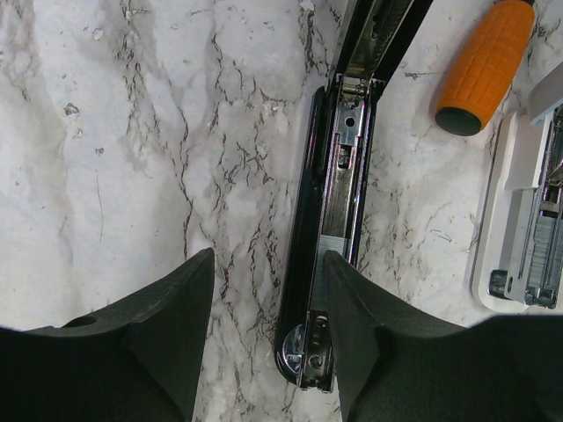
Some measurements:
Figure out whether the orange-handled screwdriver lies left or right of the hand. For the orange-handled screwdriver, it's right.
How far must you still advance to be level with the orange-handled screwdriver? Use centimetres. I'd say 7.4 centimetres.
